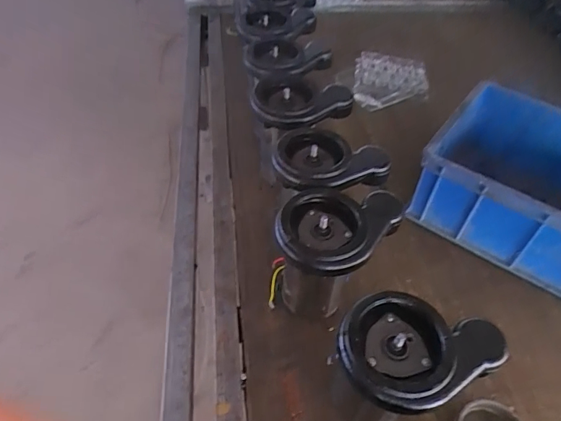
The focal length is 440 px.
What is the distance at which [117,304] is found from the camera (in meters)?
1.92

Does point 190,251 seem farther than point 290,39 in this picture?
No

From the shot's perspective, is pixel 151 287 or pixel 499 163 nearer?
pixel 499 163

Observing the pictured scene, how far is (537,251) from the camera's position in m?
0.68

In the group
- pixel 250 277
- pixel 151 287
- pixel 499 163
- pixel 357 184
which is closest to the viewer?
pixel 357 184

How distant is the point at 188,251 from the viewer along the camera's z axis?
73.1 centimetres

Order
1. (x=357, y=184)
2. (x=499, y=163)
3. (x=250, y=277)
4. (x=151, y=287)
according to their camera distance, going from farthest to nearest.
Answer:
(x=151, y=287), (x=499, y=163), (x=250, y=277), (x=357, y=184)

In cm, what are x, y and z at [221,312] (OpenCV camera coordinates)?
(-9.0, 15.4, 65.8)

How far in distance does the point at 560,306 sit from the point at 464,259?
0.520 feet

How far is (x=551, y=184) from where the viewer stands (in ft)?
2.87

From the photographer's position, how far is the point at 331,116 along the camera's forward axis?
739 millimetres

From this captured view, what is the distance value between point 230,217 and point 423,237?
1.139ft

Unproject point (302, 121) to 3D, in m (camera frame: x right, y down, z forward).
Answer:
(0.035, -0.144, 0.709)

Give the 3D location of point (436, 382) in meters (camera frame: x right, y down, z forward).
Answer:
(0.150, 0.165, 0.418)

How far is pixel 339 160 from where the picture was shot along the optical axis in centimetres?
63.1

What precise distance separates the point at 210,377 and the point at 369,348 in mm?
1099

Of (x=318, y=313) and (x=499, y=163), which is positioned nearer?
(x=318, y=313)

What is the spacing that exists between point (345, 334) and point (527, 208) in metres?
0.39

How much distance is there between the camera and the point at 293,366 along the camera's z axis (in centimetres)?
60.5

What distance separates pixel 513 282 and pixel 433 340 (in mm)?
351

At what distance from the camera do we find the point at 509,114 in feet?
2.67

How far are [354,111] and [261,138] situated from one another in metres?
0.21

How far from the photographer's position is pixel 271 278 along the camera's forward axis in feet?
2.23
